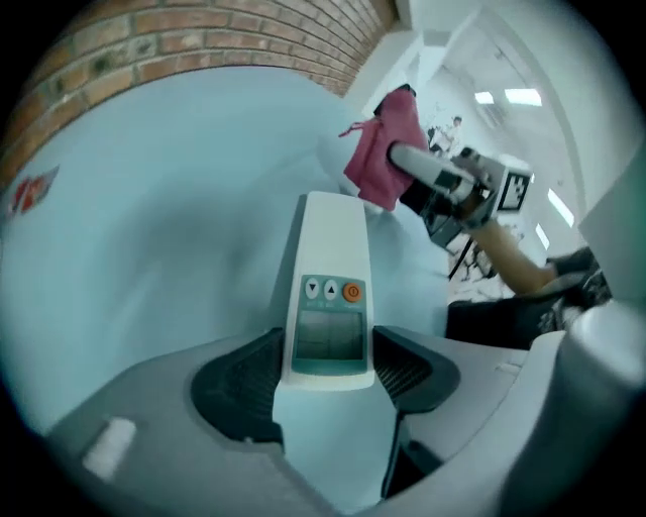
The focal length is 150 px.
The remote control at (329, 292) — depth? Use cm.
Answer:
9.5 cm
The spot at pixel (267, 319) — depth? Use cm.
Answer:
9.9 cm
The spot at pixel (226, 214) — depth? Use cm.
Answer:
10.7 cm
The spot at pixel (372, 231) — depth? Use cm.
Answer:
18.4 cm
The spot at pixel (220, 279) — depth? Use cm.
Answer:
9.1 cm
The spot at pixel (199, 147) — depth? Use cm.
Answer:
11.0 cm
